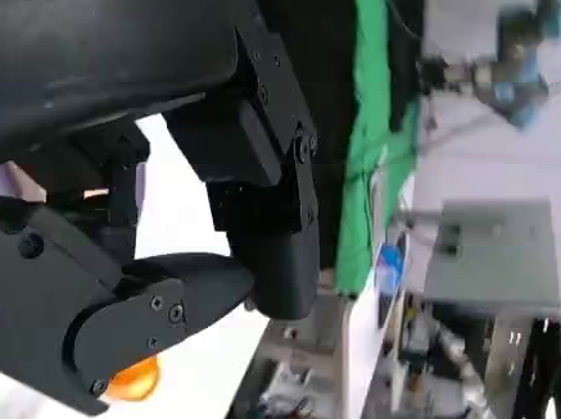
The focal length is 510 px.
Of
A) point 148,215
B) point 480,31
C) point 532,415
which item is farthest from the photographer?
point 532,415

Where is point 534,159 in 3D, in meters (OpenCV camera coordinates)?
(0.991, -0.197, 2.039)

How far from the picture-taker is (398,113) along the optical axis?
1303 mm

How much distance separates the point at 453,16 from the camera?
1947 mm

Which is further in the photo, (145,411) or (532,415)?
(532,415)

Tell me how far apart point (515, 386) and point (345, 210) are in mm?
4288

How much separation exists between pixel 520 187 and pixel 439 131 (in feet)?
1.385

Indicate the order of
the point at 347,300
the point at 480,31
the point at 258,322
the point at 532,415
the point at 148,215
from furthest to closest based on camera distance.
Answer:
1. the point at 532,415
2. the point at 480,31
3. the point at 347,300
4. the point at 258,322
5. the point at 148,215

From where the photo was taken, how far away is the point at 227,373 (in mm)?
740

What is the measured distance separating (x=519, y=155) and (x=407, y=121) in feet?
2.733

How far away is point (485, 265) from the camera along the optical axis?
1.539 m

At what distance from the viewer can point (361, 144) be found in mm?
1034

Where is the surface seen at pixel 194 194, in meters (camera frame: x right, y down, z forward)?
(-0.105, -0.019, 0.613)

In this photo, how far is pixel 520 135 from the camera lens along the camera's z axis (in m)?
2.022

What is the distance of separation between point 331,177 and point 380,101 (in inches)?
8.39

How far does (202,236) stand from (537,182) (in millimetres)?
1820

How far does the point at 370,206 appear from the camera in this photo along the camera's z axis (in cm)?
114.0

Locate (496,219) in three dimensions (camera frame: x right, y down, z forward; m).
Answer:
(0.694, 0.033, 1.681)

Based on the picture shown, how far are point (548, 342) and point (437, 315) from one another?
2200mm

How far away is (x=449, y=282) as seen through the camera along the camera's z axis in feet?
5.068

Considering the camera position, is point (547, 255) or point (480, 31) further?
point (480, 31)

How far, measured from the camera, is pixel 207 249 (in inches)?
25.68
